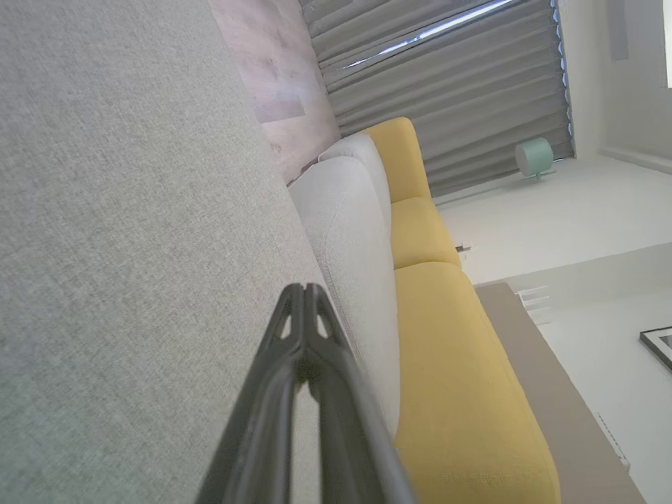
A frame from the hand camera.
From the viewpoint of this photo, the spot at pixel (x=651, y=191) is two hundred thirty-six centimetres away.
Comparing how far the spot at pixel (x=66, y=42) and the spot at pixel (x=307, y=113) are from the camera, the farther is the spot at pixel (x=307, y=113).
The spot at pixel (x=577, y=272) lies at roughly one hundred ninety-one centimetres from the camera.
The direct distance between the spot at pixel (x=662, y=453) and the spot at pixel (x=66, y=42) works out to one hundred eighty-two centimetres.
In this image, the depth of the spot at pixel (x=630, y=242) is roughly one hundred ninety-one centimetres.
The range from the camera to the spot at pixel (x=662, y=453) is one hundred nineteen centimetres.
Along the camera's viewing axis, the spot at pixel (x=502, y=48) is three hundred nineteen centimetres out.
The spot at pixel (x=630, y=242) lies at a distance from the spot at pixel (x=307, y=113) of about one hundred ninety-nine centimetres.
